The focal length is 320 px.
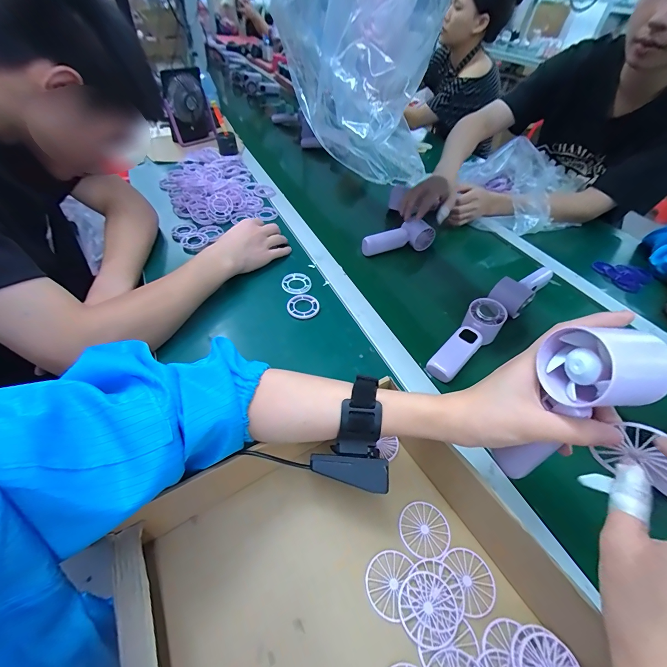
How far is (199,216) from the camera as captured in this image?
2.310 ft

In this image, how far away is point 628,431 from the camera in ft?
0.721

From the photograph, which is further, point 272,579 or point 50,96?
point 50,96

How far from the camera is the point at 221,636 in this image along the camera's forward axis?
26.4cm

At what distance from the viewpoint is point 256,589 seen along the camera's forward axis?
288 mm

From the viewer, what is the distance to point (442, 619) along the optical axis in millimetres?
275

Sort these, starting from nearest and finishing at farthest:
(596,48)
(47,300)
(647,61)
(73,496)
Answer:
(73,496), (47,300), (647,61), (596,48)

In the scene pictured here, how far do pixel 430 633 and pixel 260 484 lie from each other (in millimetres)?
197

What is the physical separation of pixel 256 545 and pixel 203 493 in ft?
0.243

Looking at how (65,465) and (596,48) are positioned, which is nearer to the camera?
(65,465)

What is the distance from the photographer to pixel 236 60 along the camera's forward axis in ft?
7.040

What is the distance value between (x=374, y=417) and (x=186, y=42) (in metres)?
1.552

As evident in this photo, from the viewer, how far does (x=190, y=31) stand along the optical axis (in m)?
1.124

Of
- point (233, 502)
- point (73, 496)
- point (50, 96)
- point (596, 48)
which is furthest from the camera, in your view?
point (596, 48)

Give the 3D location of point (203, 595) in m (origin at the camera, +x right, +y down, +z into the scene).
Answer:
(-0.115, 0.231, 0.283)

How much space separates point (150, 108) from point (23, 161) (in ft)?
0.843

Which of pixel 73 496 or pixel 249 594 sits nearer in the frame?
pixel 73 496

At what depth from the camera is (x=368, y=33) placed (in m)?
0.299

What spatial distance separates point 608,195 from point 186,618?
3.586 feet

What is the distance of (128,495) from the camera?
20.5cm

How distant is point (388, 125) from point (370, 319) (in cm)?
29.3

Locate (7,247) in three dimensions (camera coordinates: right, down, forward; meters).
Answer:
(-0.346, -0.091, 0.339)

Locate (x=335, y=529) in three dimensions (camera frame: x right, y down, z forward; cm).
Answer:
(0.2, 19.9, 32.5)
